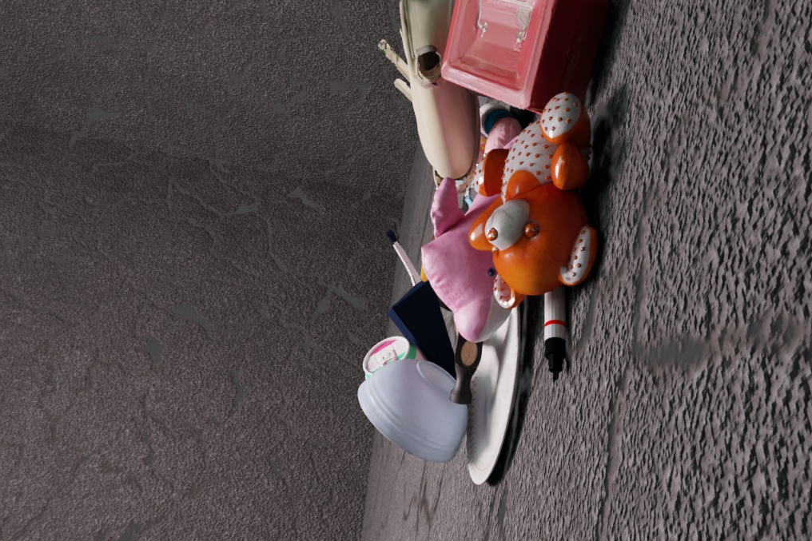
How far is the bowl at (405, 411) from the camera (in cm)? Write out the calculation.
Opposite edges: (361, 409), (468, 410)
Actual size ≈ 13.5 cm
Size in pixels = sqrt((468 - 361)^2 + (410 - 409)^2) = 107 px
Focal length ≈ 730 px
Distance = focal length * actual size / size in pixels = 730 * 13.5 / 107 = 92.1 cm
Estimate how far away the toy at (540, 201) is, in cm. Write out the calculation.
Opposite edges: (558, 93), (568, 286)
Actual size ≈ 17.5 cm
Size in pixels = sqrt((568 - 558)^2 + (286 - 93)^2) = 193 px
Distance = focal length * actual size / size in pixels = 730 * 17.5 / 193 = 66.2 cm
